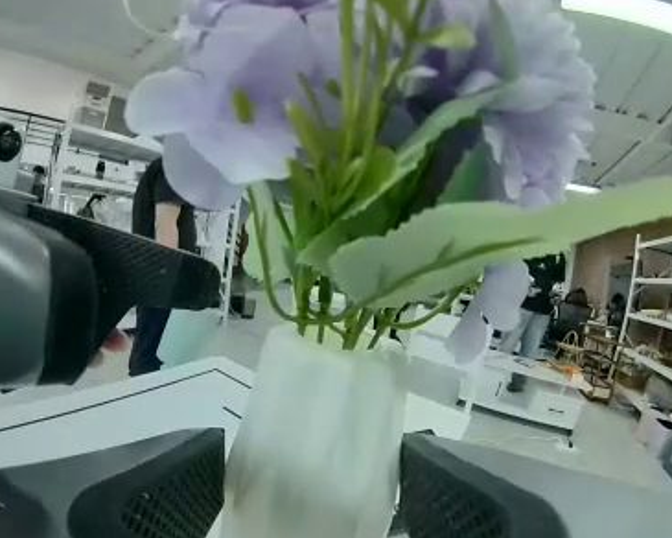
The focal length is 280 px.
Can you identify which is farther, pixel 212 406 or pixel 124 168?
pixel 124 168

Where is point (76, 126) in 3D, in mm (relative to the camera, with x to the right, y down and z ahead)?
(-2017, -1208, 1580)

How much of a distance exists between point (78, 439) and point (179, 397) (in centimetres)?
15.7

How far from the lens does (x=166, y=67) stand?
7.419 ft

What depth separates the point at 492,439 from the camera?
5.163 ft

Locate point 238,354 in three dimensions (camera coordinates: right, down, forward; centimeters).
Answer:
(-94.1, 82.2, 249.8)

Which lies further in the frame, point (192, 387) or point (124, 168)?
point (124, 168)

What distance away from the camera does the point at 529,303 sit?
2192 mm

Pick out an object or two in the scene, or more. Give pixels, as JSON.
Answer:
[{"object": "white ribbed vase", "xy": [317, 481]}]

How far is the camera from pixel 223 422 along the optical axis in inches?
12.37

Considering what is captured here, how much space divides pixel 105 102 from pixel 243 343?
9.096 ft

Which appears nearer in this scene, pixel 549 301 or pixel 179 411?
pixel 179 411

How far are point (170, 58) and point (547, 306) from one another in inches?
163.46

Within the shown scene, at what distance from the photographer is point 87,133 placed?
1.705m

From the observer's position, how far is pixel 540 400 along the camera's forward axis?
1.762 meters

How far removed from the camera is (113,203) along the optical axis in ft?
7.407

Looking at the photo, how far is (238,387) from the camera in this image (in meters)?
0.417

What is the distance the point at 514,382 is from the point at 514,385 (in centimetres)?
3.5
